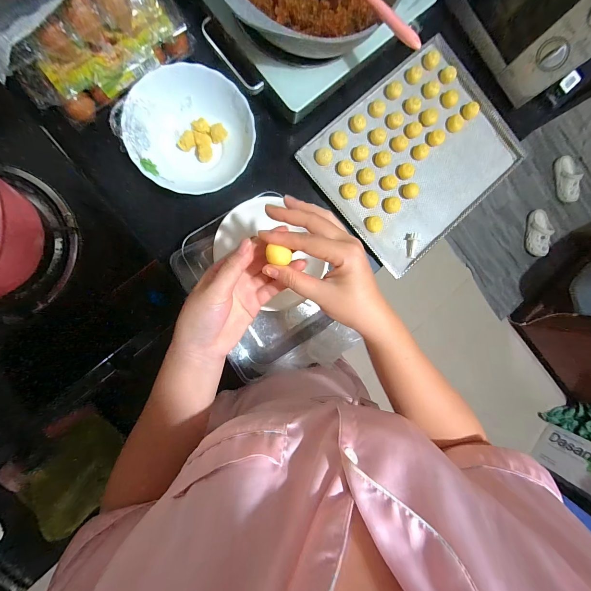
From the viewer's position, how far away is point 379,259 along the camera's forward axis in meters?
0.53

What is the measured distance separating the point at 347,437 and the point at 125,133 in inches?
20.10

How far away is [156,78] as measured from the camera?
1.419ft

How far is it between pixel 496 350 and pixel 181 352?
1833 millimetres

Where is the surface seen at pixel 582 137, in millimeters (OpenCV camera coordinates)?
(1752, -962, 1641)

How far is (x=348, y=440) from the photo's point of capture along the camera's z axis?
0.748 feet

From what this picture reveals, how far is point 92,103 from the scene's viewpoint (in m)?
0.44

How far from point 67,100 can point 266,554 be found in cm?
59.2

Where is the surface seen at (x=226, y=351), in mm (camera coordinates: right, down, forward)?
(-70, 58, 286)

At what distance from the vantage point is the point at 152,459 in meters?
0.28

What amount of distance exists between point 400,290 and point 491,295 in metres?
0.55

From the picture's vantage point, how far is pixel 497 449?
0.28m

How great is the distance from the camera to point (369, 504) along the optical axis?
18.6cm

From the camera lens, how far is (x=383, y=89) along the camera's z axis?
54.0cm

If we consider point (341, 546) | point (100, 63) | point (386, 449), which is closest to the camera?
point (341, 546)

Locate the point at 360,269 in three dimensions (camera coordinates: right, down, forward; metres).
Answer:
(0.059, -0.023, 0.248)

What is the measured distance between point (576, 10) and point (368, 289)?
1.952ft

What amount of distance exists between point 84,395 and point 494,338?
184.0cm

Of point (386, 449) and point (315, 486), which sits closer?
point (315, 486)

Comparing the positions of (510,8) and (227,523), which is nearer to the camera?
(227,523)

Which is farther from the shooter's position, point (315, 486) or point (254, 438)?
point (254, 438)

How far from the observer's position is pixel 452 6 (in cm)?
55.1

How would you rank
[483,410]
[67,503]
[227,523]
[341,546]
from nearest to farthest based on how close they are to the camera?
[341,546], [227,523], [67,503], [483,410]
